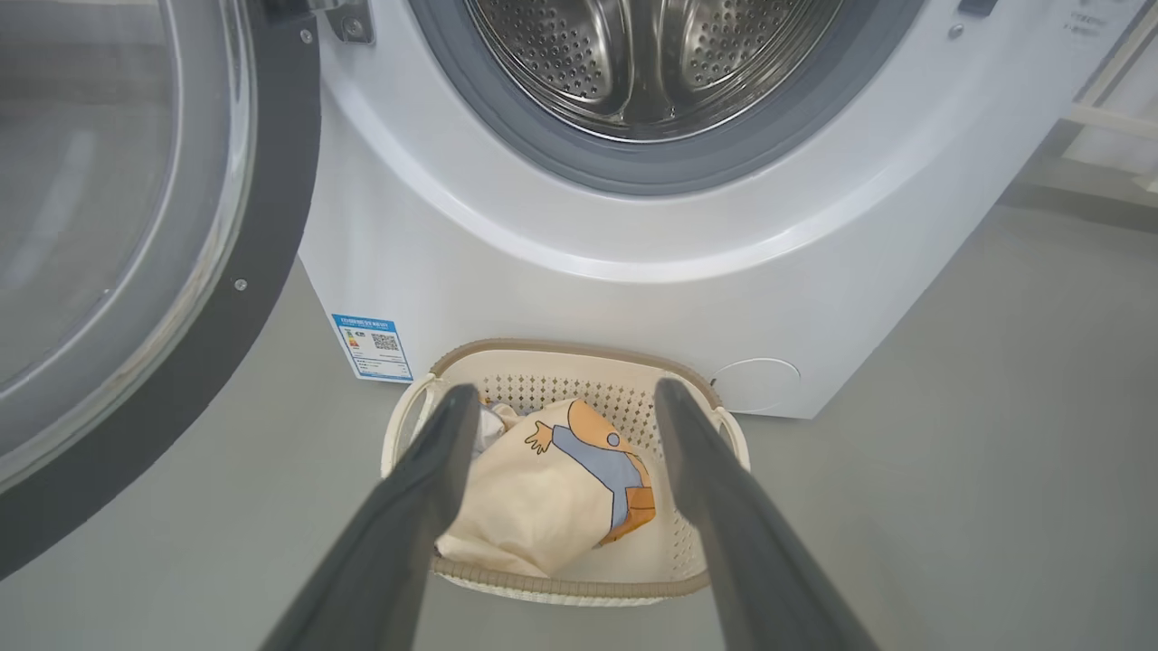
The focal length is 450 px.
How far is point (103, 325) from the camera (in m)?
0.185
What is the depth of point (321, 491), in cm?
44.8
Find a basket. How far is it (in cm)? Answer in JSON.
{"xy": [640, 570], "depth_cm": 40.9}
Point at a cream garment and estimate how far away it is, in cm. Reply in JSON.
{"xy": [556, 498], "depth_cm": 37.3}
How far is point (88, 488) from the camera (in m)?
0.207
